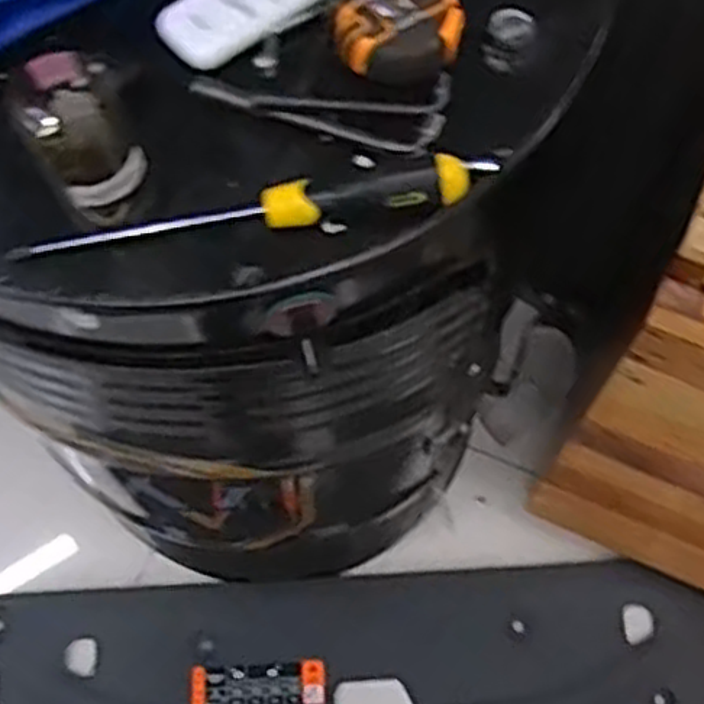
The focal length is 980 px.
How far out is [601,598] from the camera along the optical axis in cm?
130.8

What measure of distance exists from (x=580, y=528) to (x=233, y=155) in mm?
867

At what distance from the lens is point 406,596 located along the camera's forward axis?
4.423ft

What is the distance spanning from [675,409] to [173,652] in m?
0.79

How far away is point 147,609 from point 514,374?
2.029ft

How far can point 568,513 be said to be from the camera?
124.9 cm

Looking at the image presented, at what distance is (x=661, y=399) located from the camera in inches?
32.71

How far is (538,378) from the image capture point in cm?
142.5

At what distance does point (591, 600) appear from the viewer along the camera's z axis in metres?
1.31

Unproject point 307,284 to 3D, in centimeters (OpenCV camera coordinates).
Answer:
(-2.4, -3.8, 54.8)

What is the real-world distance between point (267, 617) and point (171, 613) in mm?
134

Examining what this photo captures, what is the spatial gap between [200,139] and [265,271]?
0.09m

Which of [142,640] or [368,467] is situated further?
[142,640]

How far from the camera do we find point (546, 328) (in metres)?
1.45

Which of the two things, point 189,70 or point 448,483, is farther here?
point 448,483

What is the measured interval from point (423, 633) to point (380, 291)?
0.82 m

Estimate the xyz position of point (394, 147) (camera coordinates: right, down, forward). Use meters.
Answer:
(0.026, -0.121, 0.579)

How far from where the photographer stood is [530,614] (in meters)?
1.32

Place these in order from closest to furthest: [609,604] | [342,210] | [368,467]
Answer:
1. [342,210]
2. [368,467]
3. [609,604]

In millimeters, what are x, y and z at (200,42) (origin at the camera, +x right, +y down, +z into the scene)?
(-89, -182, 583)

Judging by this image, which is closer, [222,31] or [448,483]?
[222,31]

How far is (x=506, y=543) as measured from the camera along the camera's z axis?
1.38m

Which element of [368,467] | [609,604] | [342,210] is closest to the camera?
[342,210]
